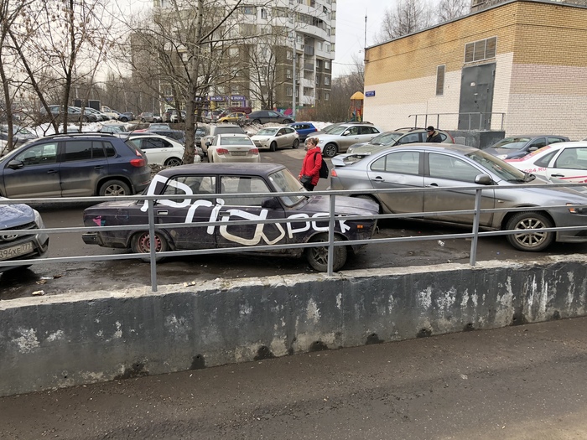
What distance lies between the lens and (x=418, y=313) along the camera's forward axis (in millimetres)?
4422

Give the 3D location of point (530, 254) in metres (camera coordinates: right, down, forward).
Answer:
(3.28, 0.48, 6.21)

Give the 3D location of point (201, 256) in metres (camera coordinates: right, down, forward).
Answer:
(-1.28, 0.50, 6.23)

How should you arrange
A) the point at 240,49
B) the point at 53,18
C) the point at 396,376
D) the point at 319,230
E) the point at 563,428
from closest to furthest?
the point at 563,428 < the point at 396,376 < the point at 319,230 < the point at 53,18 < the point at 240,49

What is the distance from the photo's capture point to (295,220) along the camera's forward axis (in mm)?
4281

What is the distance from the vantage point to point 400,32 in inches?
1913

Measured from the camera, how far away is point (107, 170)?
10281mm

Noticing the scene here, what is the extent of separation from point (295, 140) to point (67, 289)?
22.4 metres

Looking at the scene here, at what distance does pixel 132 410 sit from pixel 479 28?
76.3ft

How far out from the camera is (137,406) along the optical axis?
3.41 m

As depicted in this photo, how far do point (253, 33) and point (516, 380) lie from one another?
41.5ft

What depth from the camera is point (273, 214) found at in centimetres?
550

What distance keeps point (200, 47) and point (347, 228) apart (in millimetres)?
9300

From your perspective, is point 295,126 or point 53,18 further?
point 295,126

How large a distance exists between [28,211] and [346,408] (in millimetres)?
4630

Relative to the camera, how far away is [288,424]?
319 cm

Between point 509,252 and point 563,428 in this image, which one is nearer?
point 563,428

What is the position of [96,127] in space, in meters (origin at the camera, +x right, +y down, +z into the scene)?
(-14.19, -6.63, 32.25)

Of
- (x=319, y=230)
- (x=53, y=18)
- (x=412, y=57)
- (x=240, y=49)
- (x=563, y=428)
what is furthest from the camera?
(x=412, y=57)

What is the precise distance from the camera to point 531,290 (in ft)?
15.4

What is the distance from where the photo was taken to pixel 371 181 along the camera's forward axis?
784 cm

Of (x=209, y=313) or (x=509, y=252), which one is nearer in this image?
(x=209, y=313)

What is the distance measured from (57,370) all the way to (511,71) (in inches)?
831
